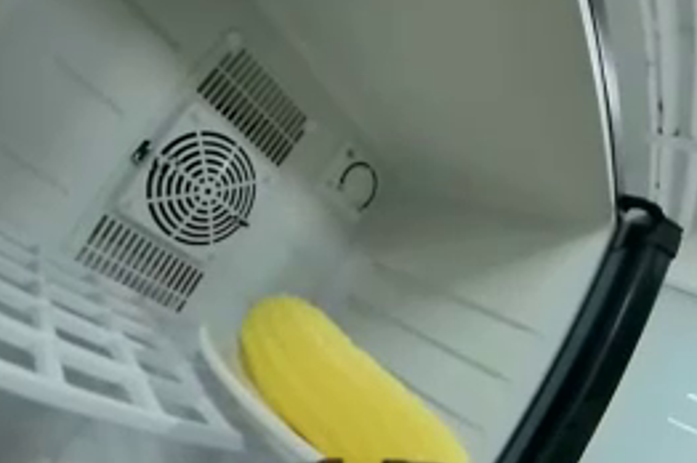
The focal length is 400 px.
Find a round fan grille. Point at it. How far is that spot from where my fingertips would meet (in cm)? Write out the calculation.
Where the fingertips would meet: at (394, 451), depth ~ 11.0 cm
Round fan grille: at (200, 182), depth ~ 25.8 cm
Forward = object depth - fingertip depth = 25.8 - 11.0 = 14.8 cm
Right of the fingertips ~ -12.0 cm
Down from the fingertips ~ -11.1 cm
Distance = sqrt(forward**2 + right**2 + down**2) = sqrt(14.8**2 + (-12.0)**2 + (-11.1)**2) = 22.1 cm
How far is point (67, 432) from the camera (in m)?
0.25
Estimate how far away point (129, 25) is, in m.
0.20
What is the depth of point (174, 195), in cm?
25.0
